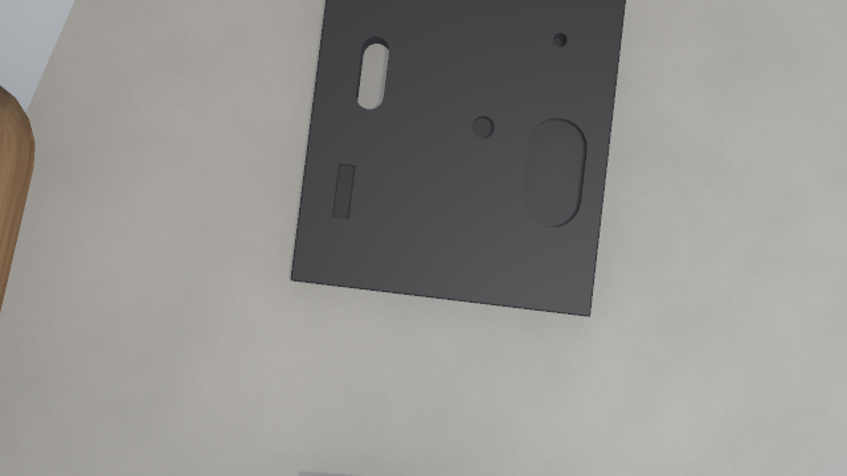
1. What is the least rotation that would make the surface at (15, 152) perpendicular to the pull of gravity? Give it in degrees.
90
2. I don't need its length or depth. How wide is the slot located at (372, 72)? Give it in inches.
0.3
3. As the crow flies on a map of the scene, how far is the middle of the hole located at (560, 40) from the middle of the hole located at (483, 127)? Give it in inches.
1.4
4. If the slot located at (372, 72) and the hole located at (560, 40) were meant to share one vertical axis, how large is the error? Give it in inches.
2.2
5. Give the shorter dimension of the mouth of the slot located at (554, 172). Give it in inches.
0.7
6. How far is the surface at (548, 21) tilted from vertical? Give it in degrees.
90
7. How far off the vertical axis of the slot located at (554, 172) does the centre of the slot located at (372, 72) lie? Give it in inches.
2.4
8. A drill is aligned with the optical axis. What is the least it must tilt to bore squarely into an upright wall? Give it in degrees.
88
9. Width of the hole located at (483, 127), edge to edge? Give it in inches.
0.3
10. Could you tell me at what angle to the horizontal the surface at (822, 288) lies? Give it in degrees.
0
